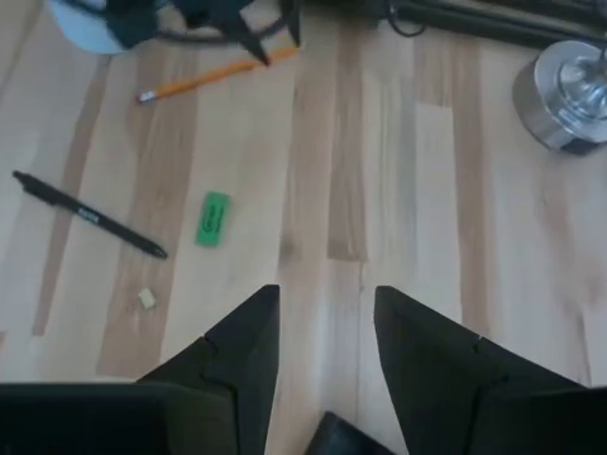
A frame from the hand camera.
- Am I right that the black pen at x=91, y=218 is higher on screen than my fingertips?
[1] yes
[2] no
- [1] yes
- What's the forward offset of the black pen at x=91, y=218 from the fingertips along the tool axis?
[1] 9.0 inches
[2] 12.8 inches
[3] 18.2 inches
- [1] 9.0 inches
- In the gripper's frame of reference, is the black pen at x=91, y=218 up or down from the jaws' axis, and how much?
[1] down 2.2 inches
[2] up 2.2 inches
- [1] down 2.2 inches
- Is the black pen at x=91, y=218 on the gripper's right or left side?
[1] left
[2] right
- [1] left
